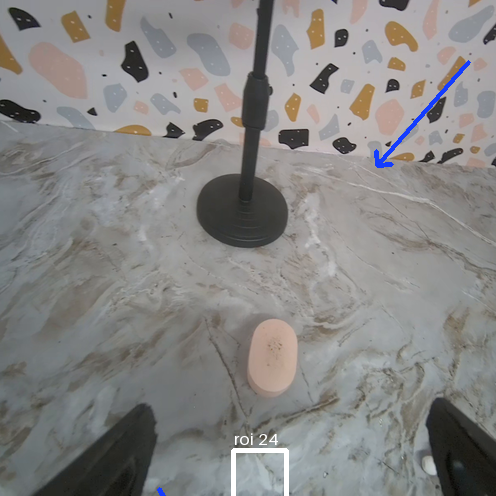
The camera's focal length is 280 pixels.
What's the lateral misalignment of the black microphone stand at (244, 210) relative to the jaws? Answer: Left by 5.1 cm
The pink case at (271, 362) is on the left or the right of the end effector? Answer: Left
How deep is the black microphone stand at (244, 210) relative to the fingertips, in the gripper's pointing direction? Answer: 26.7 cm
